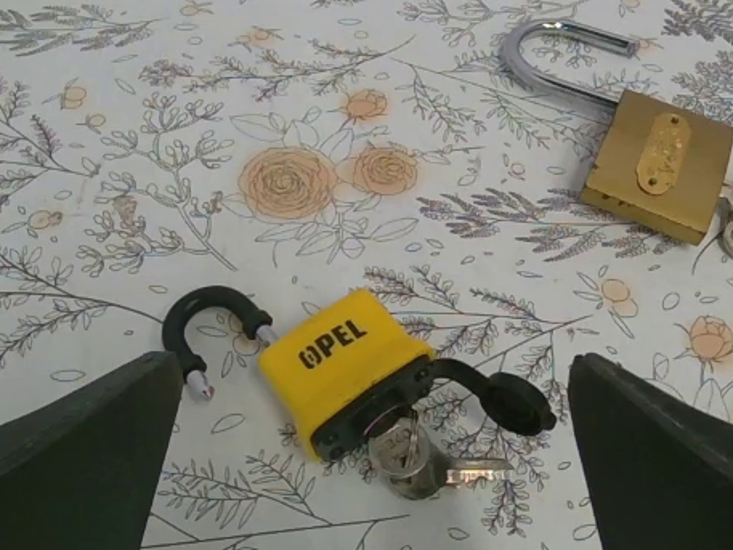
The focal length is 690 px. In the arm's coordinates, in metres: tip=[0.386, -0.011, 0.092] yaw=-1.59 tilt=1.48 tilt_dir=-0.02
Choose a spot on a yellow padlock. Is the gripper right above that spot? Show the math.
Yellow padlock: at (331, 356)
Spot straight below the gripper: (361, 489)
Gap right in the picture ≈ -0.011 m
Gap up in the picture ≈ 0.032 m
Picture right, in the arm's axes = (cos(yaw), sin(yaw)) = (cos(-1.59), sin(-1.59)) = (-0.019, -1.000)
Picture up, in the arm's axes = (-sin(yaw), cos(yaw)) = (1.000, -0.019)
Move = gap right × picture right + gap up × picture up = -0.011 × (-0.019, -1.000) + 0.032 × (1.000, -0.019) = (0.032, 0.010) m
Target = tip + move = (0.386, -0.011) + (0.032, 0.010) = (0.418, -0.001) m
Length of the move = √(0.032² + 0.010²) = 0.034 m
Lined up (within 0.02 m)? 0.034 ≥ 0.02, so no
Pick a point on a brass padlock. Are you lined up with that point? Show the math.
Brass padlock: at (658, 172)
Spot straight below the gripper: (361, 489)
Gap right in the picture ≈ 0.115 m
Gap up in the picture ≈ 0.122 m
Picture right, in the arm's axes = (cos(yaw), sin(yaw)) = (cos(-1.59), sin(-1.59)) = (-0.019, -1.000)
Picture up, in the arm's axes = (-sin(yaw), cos(yaw)) = (1.000, -0.019)
Move = gap right × picture right + gap up × picture up = 0.115 × (-0.019, -1.000) + 0.122 × (1.000, -0.019) = (0.120, -0.117) m
Target = tip + move = (0.386, -0.011) + (0.120, -0.117) = (0.506, -0.128) m
Length of the move = √(0.120² + (-0.117)²) = 0.168 m
Lined up (within 0.02 m)? 0.168 ≥ 0.02, so no
